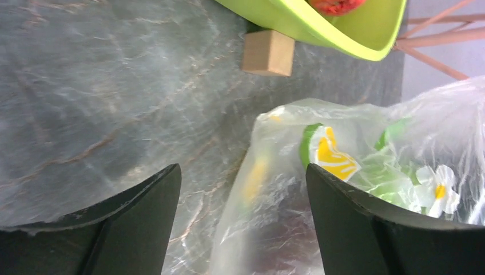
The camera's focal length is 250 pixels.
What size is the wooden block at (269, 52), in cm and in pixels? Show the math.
True span ≈ 4.0 cm
Endpoints: (244, 50), (293, 55)
Apparent span = √((293 − 244)² + (55 − 50)²) = 49 px
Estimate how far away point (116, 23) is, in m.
0.135
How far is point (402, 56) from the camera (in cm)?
55.3
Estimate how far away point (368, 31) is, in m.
0.239
